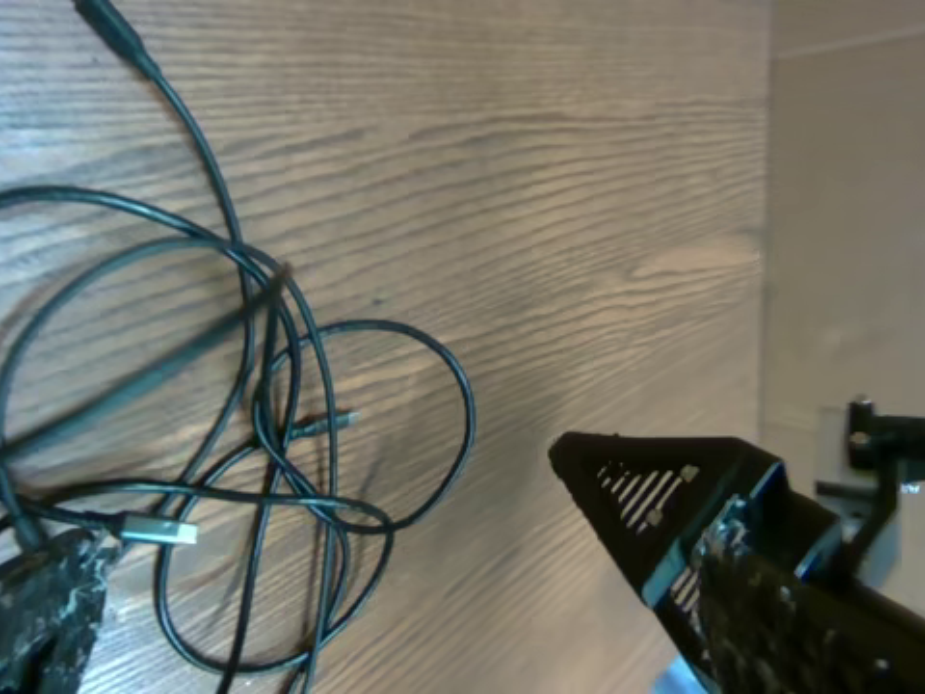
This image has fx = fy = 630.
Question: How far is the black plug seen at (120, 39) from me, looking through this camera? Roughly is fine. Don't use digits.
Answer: Twenty-four centimetres.

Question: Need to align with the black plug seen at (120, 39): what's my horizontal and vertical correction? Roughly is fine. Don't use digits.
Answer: Eleven centimetres left and seven centimetres up.

